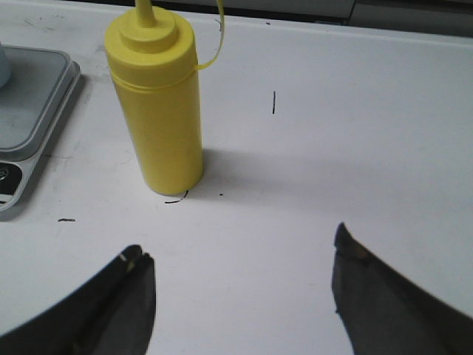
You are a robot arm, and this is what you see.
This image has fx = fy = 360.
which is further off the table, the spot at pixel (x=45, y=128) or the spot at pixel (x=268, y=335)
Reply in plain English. The one that's higher is the spot at pixel (x=45, y=128).
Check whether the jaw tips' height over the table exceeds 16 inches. No.
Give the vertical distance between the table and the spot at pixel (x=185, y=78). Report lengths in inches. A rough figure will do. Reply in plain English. Measured up from the table, the spot at pixel (x=185, y=78) is at 6 inches.
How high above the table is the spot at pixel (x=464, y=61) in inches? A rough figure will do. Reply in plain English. Measured up from the table, the spot at pixel (x=464, y=61) is at 0 inches.
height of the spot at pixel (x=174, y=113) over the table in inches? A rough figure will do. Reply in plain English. The spot at pixel (x=174, y=113) is 5 inches above the table.
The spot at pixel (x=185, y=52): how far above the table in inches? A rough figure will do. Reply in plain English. The spot at pixel (x=185, y=52) is 6 inches above the table.
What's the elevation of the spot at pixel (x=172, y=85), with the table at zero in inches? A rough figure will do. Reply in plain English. The spot at pixel (x=172, y=85) is 6 inches above the table.
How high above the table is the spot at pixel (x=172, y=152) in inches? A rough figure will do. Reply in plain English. Relative to the table, the height of the spot at pixel (x=172, y=152) is 3 inches.
